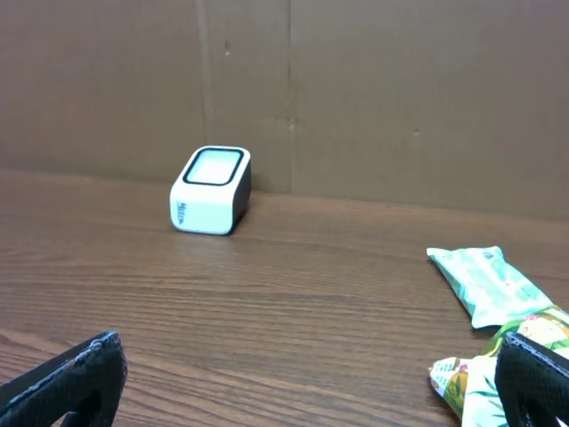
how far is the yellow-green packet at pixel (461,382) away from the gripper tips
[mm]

208

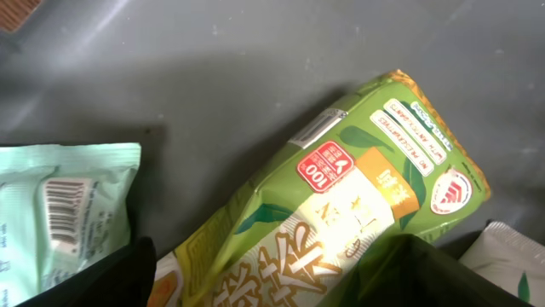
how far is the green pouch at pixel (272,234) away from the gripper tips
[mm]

17

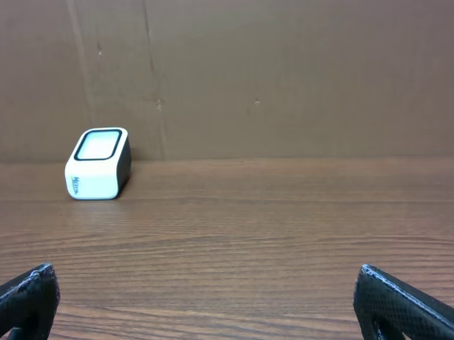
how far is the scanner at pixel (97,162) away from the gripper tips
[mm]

446

